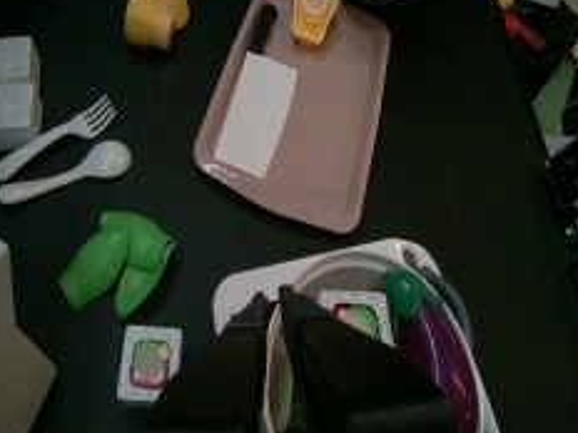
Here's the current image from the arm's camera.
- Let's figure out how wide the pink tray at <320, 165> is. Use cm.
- 16.4 cm.
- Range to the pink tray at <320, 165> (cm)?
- 39.0 cm.
